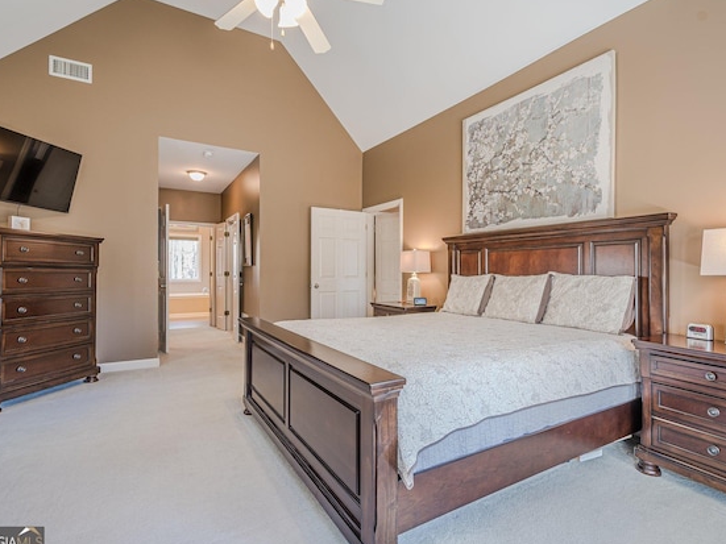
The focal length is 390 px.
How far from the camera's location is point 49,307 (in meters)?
3.74

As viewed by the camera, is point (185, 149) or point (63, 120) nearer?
point (63, 120)

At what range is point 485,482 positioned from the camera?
1729 millimetres

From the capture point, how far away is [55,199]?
4.24m

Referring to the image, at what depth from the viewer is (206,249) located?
10.1 metres

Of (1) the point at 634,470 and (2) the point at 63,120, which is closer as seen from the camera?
(1) the point at 634,470

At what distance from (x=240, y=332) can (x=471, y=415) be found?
5.30m

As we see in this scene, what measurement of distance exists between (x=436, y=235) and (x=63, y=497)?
4.06 meters

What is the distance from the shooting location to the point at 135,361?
476cm

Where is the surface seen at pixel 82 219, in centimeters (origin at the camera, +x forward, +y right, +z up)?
(454, -314, 59)

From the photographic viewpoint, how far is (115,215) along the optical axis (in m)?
4.71

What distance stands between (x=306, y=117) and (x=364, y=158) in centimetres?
110

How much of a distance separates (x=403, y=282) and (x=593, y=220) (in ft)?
9.51

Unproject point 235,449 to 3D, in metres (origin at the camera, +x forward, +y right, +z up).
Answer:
(2.54, -0.81, -1.14)

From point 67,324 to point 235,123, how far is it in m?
3.15

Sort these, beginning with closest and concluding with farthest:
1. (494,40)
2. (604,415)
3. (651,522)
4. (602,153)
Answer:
(651,522)
(604,415)
(602,153)
(494,40)

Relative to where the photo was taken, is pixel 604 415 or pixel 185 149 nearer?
pixel 604 415

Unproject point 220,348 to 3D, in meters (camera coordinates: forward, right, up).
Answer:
(5.92, -2.11, -1.14)

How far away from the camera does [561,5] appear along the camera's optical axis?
9.96ft

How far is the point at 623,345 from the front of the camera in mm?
2307

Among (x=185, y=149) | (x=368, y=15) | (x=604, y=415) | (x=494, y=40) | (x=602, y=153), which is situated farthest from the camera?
(x=185, y=149)

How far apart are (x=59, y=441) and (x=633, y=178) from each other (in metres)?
4.43

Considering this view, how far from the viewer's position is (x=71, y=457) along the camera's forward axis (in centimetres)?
245
